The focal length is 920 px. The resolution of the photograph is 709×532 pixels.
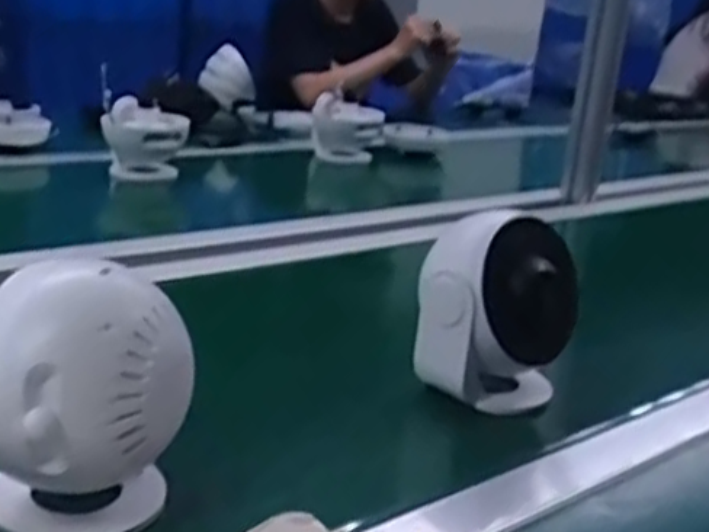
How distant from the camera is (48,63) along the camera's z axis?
2408 millimetres

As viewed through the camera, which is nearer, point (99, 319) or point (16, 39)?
point (99, 319)

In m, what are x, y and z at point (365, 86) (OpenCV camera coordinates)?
(0.024, -0.392, 2.019)

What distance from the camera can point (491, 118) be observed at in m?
2.216

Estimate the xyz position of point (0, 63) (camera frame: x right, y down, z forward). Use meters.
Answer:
(-0.949, -0.544, 2.432)

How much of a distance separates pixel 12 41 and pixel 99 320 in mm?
2211

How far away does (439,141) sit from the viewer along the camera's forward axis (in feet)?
5.079

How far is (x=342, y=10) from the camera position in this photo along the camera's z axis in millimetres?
1905

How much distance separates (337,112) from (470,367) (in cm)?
84.8

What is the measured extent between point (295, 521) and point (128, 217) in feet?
2.842

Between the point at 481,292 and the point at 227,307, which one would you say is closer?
the point at 481,292

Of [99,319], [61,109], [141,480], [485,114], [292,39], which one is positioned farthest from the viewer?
[61,109]

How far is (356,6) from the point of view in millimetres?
1911

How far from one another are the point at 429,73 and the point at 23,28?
3.694 ft

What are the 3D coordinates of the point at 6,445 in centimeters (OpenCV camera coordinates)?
(-15.8, 8.2, 41.3)

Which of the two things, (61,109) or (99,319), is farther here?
(61,109)

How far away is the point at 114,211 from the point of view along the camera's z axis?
124.8 centimetres

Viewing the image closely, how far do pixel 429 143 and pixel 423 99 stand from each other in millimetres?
513

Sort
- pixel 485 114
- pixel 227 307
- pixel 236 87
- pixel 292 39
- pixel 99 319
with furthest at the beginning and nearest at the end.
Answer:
pixel 485 114
pixel 292 39
pixel 236 87
pixel 227 307
pixel 99 319

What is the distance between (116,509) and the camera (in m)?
0.478

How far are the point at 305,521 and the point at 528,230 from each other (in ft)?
0.899

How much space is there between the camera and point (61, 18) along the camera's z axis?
7.785 feet

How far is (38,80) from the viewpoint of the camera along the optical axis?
2.438m
